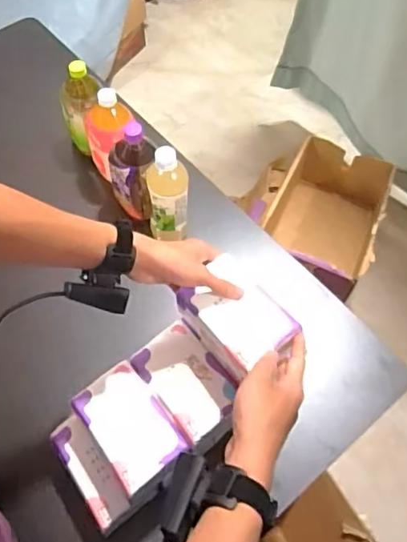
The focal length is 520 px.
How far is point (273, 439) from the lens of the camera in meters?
0.52

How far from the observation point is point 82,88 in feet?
3.05

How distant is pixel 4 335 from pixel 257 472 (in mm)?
557

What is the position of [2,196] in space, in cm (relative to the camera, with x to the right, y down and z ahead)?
(-18.3, -6.8, 44.7)

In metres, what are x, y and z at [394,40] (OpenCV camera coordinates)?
(0.560, -0.683, 1.503)

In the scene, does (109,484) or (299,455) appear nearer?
(109,484)

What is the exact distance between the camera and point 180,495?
0.51 m

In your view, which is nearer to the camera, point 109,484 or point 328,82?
point 109,484

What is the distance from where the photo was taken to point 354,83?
164.6cm

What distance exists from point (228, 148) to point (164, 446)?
1.41m

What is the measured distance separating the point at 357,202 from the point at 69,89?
94.5 cm

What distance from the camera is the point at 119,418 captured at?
66.2cm

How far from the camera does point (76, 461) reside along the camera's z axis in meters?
0.70

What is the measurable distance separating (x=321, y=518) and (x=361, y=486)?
31.8 cm

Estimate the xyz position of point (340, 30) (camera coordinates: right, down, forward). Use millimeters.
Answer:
(425, -745, 1552)

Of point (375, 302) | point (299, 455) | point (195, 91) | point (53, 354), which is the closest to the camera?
point (299, 455)

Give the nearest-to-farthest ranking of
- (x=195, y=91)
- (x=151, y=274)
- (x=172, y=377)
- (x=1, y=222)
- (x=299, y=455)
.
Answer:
(x=1, y=222), (x=151, y=274), (x=172, y=377), (x=299, y=455), (x=195, y=91)

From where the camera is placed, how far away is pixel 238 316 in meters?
0.64

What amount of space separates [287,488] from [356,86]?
4.272ft

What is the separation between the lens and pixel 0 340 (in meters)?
0.89

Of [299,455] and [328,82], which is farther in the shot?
[328,82]

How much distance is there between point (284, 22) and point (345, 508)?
71.01 inches

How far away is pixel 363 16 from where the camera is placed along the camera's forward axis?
1490mm
